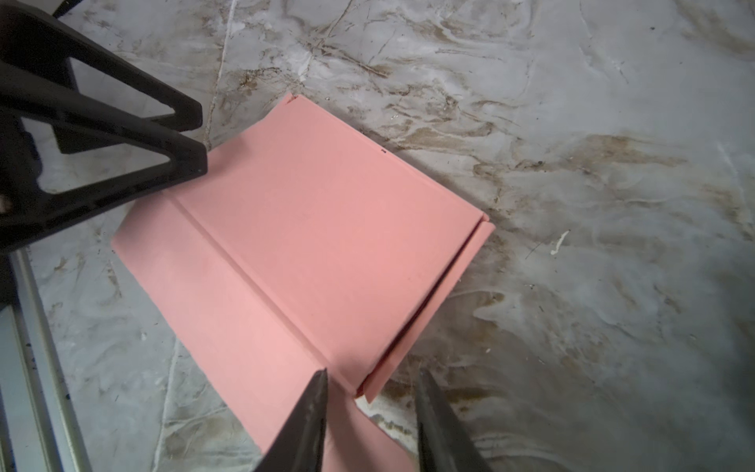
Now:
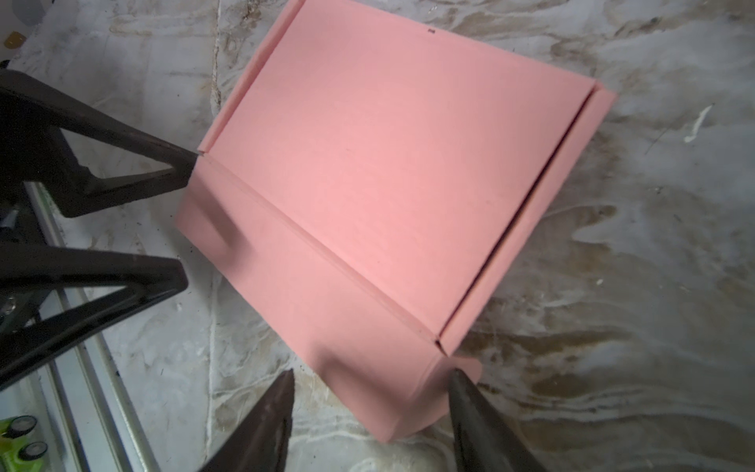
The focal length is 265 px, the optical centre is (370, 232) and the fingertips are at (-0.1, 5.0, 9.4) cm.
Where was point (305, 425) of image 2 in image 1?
[249, 455]
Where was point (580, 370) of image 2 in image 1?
[469, 418]
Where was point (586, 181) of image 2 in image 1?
[486, 272]
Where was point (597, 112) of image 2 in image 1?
[483, 234]
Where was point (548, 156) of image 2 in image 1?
[453, 255]
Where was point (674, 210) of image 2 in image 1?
[540, 302]
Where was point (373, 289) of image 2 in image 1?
[303, 338]
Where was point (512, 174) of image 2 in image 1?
[429, 262]
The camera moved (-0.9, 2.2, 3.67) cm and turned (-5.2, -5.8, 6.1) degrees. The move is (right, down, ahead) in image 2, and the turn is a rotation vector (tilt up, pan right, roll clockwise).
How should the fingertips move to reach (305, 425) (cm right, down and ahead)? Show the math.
In image 1: (249, 455)
Lens distortion: small
Without the rotation = (249, 455) rotated by (5.2, 5.8, -6.1) degrees = (307, 419)
Parallax in y = 419 − 425 = -6 px, too small to triangulate
Estimated depth ≈ 13.6 cm
Right of the camera ≈ -3.3 cm
Down from the camera ≈ 9.2 cm
Offset = (right, down, depth) − fingertips = (-3.3, 9.2, 13.6) − (-0.1, 5.0, 9.4) = (-3.2, 4.2, 4.2) cm
Would the fingertips close on that exact spot? no
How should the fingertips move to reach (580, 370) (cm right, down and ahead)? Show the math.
In image 1: (469, 418)
Lens distortion: small
Without the rotation = (469, 418) rotated by (5.2, 5.8, -6.1) degrees = (512, 379)
Parallax in x = 512 − 580 = -68 px
Pixels from centre = 512 − 370 = 142 px
Depth = (focal length × move right − pixels from centre × move ahead) / parallax = (265 × (-0.9) − 142 × 3.67) / (-68) = (-238.5 − 521.14) / (-68) = -759.64 / (-68) = 11.2 cm
Right of the camera ≈ 8.9 cm
Down from the camera ≈ 5.4 cm
Offset = (right, down, depth) − fingertips = (8.9, 5.4, 11.2) − (-0.1, 5.0, 9.4) = (9.0, 0.4, 1.8) cm
Would the fingertips close on that exact spot? no
